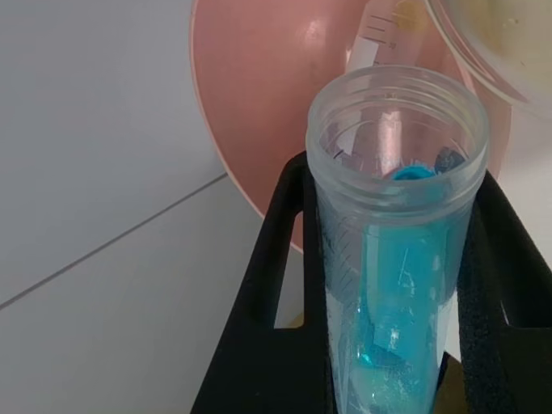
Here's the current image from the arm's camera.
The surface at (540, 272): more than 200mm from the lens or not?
No

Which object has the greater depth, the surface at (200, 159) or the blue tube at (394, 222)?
The surface at (200, 159)

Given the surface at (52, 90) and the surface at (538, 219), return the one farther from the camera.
The surface at (52, 90)

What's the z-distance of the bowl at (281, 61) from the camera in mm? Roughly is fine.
262mm

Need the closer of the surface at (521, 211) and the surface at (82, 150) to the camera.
The surface at (521, 211)

